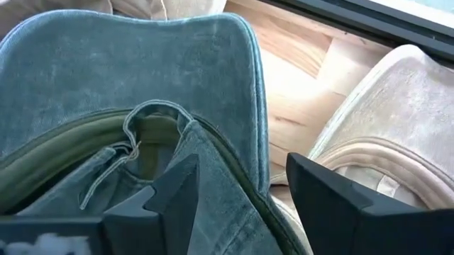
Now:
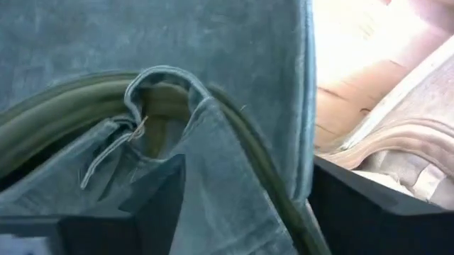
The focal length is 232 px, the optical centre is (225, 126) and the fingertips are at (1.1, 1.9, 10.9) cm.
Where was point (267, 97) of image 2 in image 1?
[234, 117]
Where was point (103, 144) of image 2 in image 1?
[102, 169]
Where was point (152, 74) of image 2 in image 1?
[147, 106]
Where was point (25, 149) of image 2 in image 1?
[38, 177]
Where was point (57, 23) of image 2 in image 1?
[68, 75]
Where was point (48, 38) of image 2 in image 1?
[61, 86]
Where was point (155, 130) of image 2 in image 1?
[148, 156]
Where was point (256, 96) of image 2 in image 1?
[226, 118]
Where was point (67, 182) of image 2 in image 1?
[67, 205]
